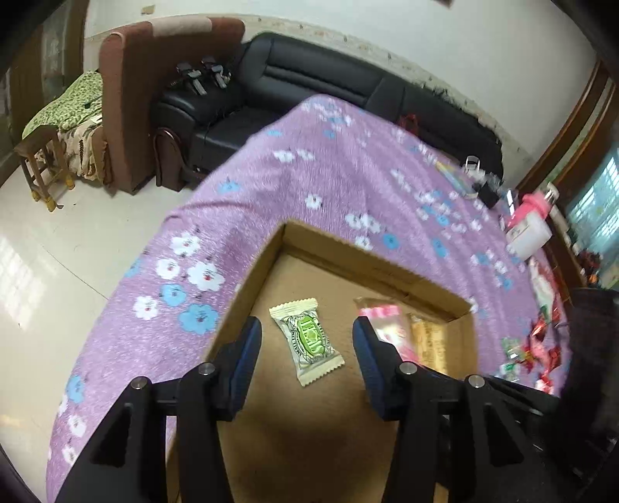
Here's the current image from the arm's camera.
which one closer to camera, point column 248, row 88 or point column 398, row 146?
Answer:
point column 398, row 146
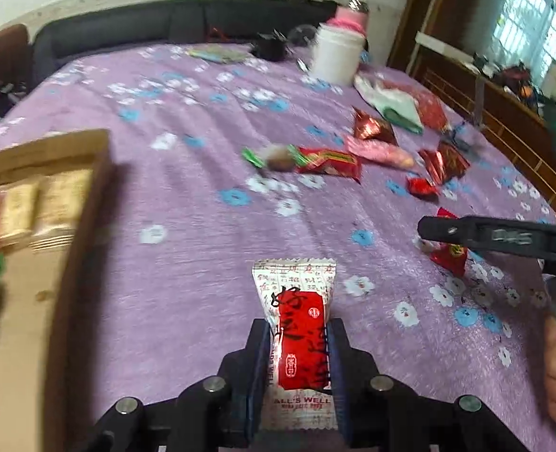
which one closer to camera, point column 314, row 113 or point column 161, row 278?
Answer:
point column 161, row 278
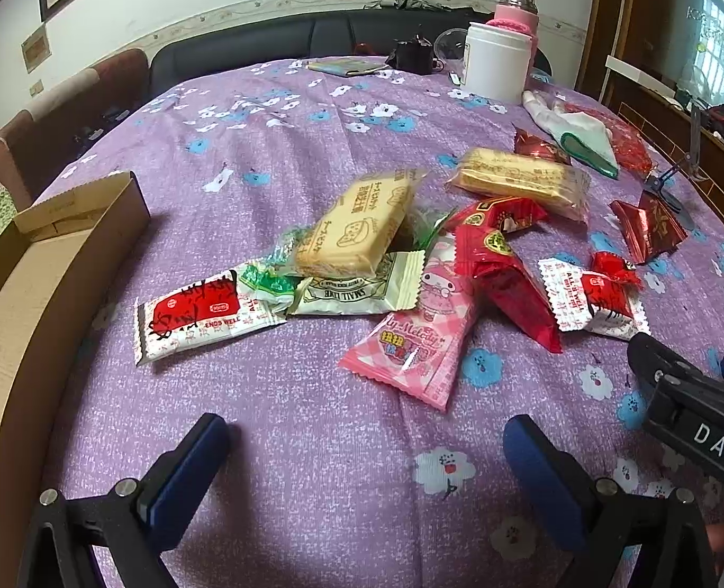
which one closer to camera, point column 98, row 376 or point column 309, row 546?
Answer:
point column 309, row 546
